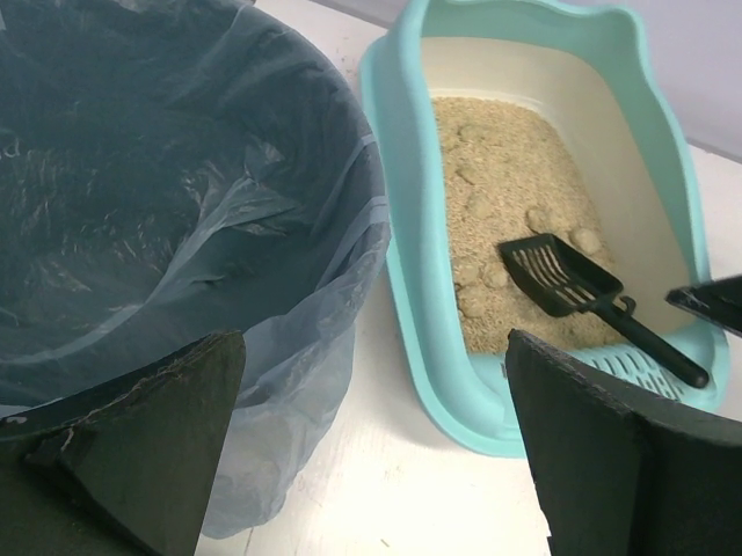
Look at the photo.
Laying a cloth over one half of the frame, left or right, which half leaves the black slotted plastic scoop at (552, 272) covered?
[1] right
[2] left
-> [1] right
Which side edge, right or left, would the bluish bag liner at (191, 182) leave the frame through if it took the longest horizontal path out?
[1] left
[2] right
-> [2] right
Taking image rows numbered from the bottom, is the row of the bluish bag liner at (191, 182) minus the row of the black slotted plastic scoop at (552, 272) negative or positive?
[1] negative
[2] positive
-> [2] positive
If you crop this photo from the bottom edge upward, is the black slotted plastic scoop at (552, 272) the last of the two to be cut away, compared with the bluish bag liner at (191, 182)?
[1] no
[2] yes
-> [1] no
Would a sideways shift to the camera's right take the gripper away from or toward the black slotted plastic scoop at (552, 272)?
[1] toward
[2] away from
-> [1] toward
